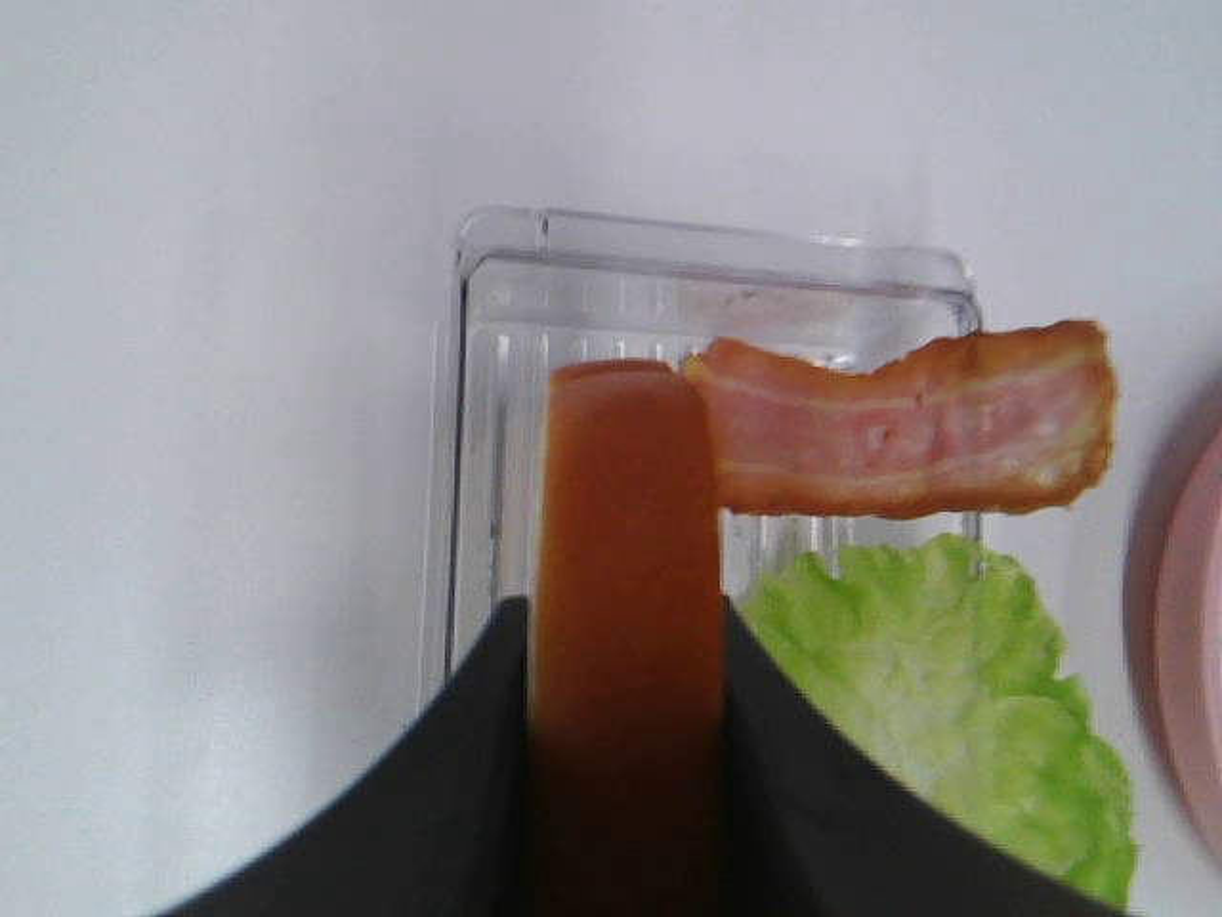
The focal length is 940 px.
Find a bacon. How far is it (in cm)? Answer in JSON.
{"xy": [982, 421], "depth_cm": 23.2}
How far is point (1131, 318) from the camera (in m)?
0.314
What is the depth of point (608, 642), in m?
0.086
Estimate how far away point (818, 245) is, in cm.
28.8
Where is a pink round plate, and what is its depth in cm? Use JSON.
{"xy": [1190, 577], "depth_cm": 28.3}
